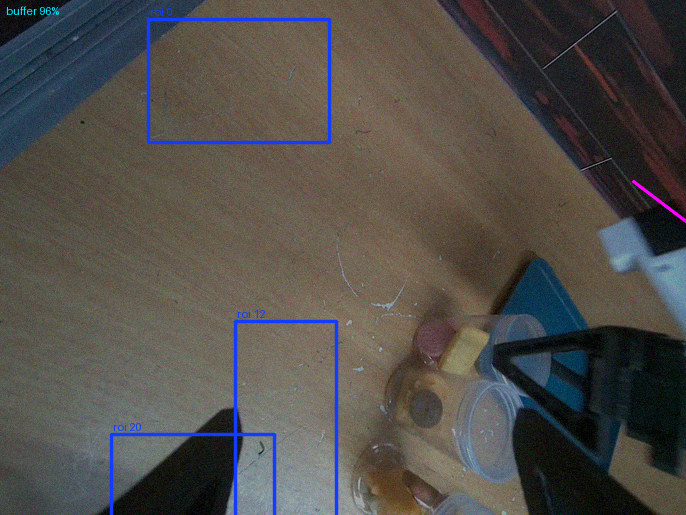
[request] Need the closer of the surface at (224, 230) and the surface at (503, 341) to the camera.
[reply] surface at (503, 341)
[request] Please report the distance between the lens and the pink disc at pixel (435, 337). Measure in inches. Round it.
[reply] 12
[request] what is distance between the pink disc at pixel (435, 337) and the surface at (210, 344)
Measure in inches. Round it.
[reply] 9
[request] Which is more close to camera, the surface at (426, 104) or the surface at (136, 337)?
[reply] surface at (136, 337)
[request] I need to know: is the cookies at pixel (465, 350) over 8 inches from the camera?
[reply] yes
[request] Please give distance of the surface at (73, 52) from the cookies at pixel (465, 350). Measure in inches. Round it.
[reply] 17
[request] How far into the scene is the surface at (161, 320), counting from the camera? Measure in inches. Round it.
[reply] 10
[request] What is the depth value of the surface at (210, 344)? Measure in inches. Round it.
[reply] 10
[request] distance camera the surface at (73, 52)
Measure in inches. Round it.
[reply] 11
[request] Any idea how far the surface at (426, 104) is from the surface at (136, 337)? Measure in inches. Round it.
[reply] 17
